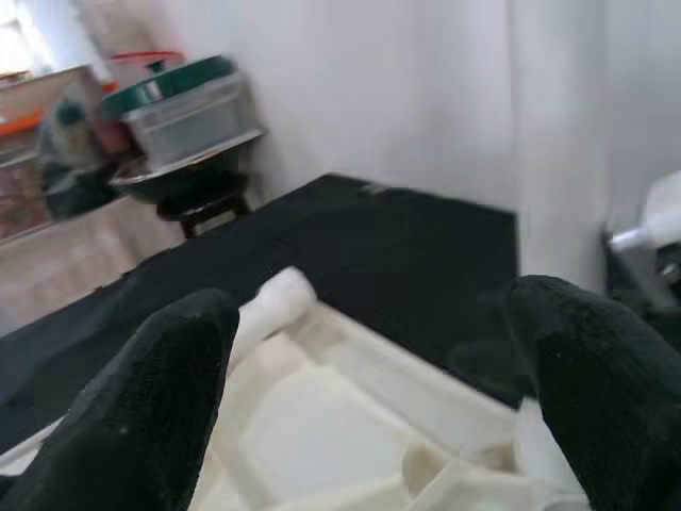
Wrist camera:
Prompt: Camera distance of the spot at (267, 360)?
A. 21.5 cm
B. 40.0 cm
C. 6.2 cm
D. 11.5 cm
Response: B. 40.0 cm

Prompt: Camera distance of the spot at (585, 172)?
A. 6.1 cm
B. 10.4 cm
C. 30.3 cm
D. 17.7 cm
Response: D. 17.7 cm

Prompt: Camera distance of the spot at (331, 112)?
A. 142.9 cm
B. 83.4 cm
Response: B. 83.4 cm

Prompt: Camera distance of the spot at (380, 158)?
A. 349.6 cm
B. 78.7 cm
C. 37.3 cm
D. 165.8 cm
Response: B. 78.7 cm

